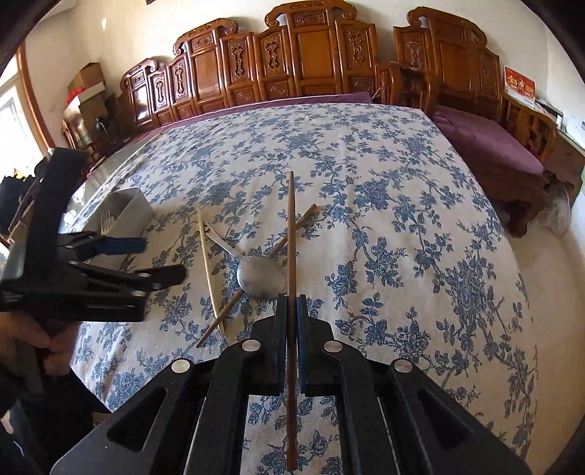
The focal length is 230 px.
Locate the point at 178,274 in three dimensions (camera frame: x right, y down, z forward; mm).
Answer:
(-96, 24, 174)

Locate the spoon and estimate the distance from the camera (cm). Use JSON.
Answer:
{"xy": [261, 279], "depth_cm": 21.2}

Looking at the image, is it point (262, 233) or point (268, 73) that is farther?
point (268, 73)

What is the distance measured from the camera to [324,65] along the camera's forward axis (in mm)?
936

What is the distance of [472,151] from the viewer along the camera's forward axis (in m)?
0.543

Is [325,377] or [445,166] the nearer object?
[325,377]

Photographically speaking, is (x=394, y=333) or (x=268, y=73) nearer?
(x=394, y=333)

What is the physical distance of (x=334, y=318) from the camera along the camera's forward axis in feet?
0.605

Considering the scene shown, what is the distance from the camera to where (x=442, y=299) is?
17.3cm

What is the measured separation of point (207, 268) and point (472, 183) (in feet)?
1.351

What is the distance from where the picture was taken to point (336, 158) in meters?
0.349

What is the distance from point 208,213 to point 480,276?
354 millimetres

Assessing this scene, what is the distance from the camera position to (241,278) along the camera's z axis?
0.214 metres

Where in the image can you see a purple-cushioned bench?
(486, 145)

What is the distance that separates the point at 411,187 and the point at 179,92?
66.10 inches

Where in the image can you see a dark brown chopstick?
(290, 219)

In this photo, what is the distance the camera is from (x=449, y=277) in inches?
7.30

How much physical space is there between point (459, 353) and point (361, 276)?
12.3 centimetres

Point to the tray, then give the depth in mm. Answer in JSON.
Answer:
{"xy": [128, 208], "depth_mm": 277}

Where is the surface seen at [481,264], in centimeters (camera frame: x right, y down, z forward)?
(21.3, 2.0, 18.4)

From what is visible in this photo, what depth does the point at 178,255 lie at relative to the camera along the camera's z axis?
0.264m
